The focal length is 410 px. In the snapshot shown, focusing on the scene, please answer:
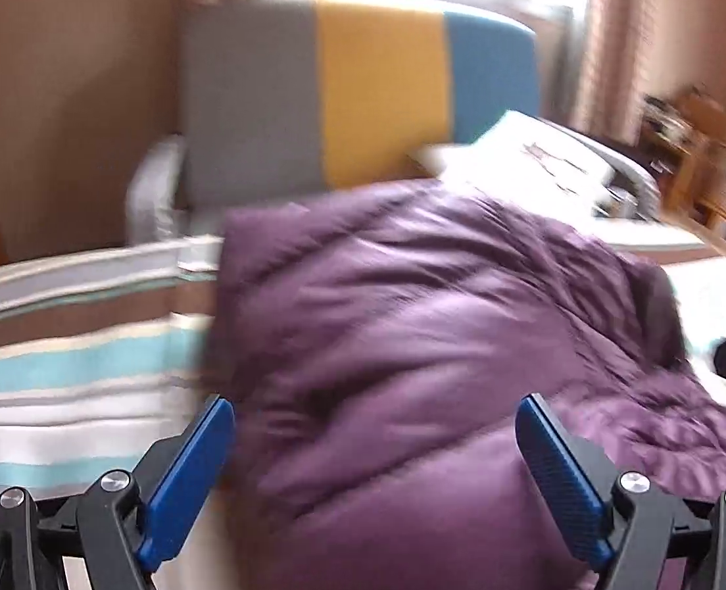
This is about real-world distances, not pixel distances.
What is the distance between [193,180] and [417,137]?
63.5 centimetres

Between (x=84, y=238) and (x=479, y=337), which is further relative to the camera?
(x=84, y=238)

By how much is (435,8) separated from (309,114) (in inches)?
20.80

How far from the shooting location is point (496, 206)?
21.9 cm

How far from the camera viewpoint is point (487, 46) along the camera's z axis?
3.460ft

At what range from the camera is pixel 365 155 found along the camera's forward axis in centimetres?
107.9

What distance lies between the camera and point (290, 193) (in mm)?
1057

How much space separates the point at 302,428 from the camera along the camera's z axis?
14.1 centimetres

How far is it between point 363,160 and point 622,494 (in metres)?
1.10

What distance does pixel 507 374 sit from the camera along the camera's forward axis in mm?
142

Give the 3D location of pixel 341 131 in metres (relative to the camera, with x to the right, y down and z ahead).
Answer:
(-0.059, -0.441, 1.033)

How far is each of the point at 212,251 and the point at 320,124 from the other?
0.75 meters

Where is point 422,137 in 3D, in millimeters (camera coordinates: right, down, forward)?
(172, -457, 1106)

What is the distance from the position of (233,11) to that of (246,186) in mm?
494

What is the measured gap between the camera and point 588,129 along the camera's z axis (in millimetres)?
1415

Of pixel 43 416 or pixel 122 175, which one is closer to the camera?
pixel 43 416

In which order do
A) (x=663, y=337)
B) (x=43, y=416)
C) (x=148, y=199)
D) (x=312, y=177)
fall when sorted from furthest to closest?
1. (x=312, y=177)
2. (x=148, y=199)
3. (x=43, y=416)
4. (x=663, y=337)

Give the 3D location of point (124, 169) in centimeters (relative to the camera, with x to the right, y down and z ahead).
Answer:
(-83.9, -43.9, 119.3)

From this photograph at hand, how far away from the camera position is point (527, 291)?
0.590 feet

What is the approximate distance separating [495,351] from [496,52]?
127.6 cm

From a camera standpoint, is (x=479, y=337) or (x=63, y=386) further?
(x=63, y=386)

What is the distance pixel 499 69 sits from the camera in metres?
1.09

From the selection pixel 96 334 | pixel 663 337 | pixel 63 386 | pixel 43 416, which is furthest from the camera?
pixel 96 334
